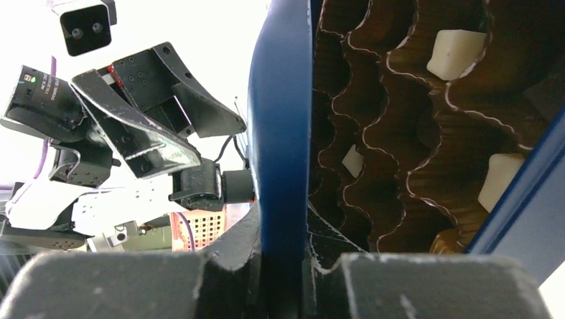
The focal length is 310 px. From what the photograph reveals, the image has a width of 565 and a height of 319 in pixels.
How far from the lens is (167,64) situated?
0.976 feet

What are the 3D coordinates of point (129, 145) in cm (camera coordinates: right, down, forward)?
(-13.5, -1.3, 27.6)

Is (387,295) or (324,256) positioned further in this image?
(324,256)

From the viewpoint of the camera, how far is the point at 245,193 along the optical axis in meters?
0.56

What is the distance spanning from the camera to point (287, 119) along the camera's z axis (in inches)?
2.45

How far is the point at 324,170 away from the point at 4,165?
86.6 centimetres

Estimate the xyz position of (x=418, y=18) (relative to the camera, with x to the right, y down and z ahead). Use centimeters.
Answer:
(6.7, -6.9, 15.0)

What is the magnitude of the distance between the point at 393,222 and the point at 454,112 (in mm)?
77

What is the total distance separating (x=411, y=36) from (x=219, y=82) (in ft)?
2.23

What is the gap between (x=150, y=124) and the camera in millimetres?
253

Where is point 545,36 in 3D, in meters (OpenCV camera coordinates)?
(0.094, -0.044, 0.109)

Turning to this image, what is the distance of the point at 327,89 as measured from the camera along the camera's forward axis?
0.798ft

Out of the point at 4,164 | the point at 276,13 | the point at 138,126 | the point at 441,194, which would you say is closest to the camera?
the point at 276,13

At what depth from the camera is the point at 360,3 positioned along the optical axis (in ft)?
0.71

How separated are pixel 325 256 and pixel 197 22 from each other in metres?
0.74

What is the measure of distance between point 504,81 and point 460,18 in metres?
0.05

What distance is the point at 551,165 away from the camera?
8.7cm

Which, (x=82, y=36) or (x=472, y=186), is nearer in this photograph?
(x=472, y=186)

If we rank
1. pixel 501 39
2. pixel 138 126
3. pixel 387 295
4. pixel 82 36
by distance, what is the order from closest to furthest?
pixel 387 295, pixel 501 39, pixel 138 126, pixel 82 36

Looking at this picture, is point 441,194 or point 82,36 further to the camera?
point 82,36

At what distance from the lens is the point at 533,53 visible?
0.11 meters

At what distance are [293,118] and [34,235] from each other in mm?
613

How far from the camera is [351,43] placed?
19.2 cm
